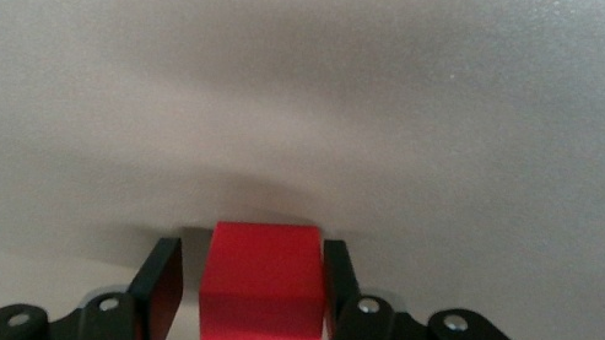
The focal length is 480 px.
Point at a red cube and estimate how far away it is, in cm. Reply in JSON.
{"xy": [263, 296], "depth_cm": 13.0}
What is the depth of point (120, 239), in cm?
16.1
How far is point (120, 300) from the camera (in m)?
0.12
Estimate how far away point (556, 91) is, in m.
0.14
